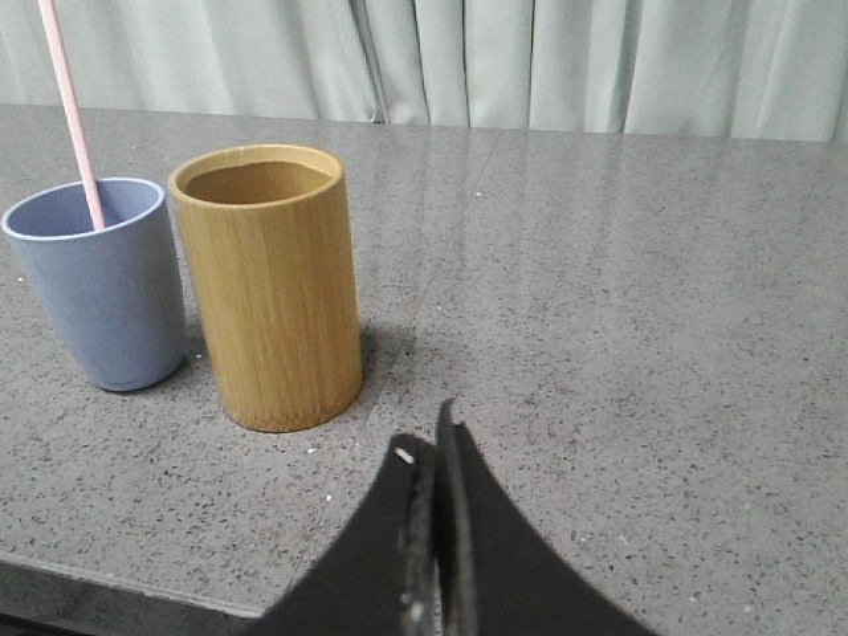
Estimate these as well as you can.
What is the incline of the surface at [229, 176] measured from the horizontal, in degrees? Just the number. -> 84
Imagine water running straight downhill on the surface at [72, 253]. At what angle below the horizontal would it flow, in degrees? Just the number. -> 87
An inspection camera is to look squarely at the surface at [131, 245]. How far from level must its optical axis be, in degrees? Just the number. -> 2
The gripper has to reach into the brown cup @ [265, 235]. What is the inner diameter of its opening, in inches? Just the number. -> 3.0
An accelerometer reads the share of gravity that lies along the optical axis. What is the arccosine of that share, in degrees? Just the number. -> 57
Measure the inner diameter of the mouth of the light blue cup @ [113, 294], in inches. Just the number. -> 3.0
